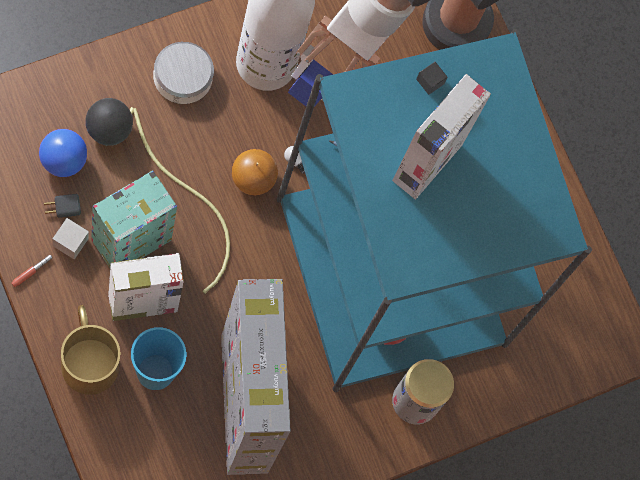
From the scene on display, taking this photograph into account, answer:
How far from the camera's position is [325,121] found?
291.4 centimetres

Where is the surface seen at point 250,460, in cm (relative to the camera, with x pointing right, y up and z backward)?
(-9.1, -28.9, -265.4)

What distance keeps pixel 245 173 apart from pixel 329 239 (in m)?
0.262

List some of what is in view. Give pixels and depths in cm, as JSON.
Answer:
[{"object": "box", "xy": [145, 287], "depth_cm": 265.0}, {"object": "can", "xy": [423, 391], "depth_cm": 269.1}]

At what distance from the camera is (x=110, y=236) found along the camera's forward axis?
2.678m

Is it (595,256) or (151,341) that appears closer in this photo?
(151,341)

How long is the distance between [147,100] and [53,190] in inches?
7.48

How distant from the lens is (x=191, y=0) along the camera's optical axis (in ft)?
12.055

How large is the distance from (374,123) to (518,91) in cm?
18.3

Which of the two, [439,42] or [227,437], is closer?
[227,437]

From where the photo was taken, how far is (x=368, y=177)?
2388mm

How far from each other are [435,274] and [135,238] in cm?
51.2

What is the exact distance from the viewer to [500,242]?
238.4 centimetres

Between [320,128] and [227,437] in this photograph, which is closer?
[227,437]

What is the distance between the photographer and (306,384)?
9.187 ft

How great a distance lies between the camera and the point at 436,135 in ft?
7.296

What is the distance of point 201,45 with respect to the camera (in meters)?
2.925

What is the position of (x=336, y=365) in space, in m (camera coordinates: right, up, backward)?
(0.023, -0.173, -2.795)
